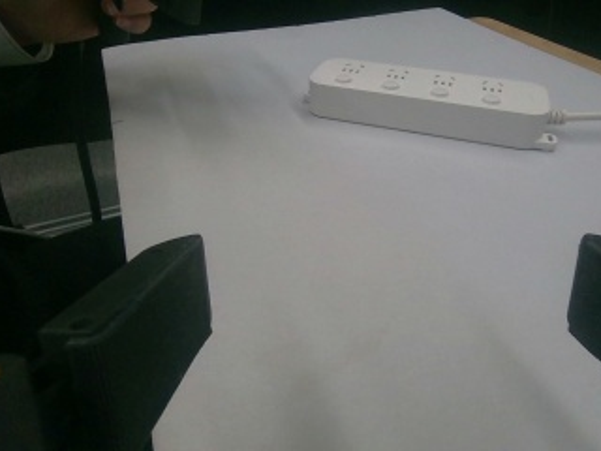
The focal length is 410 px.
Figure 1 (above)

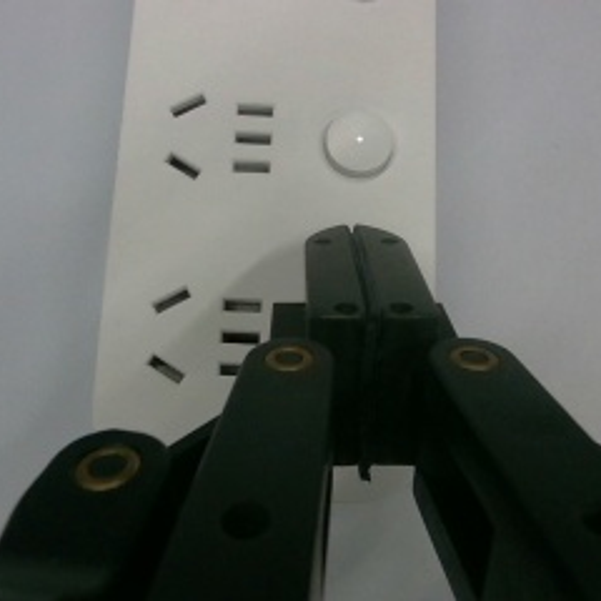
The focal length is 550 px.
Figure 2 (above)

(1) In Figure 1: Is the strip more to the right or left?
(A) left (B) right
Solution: B
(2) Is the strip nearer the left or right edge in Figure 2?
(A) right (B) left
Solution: B
